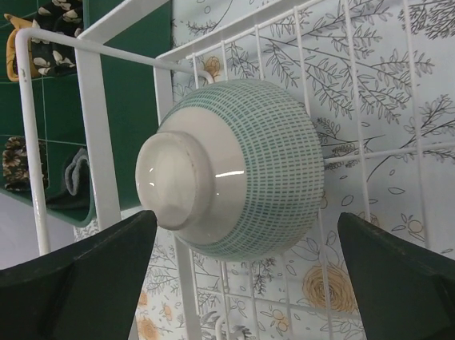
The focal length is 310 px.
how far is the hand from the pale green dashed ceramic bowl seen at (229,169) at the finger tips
roughly 25 millimetres
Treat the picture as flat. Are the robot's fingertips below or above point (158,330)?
above
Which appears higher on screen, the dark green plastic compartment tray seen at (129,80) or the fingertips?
the dark green plastic compartment tray seen at (129,80)
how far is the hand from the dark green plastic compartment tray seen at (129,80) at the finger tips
roughly 165 millimetres
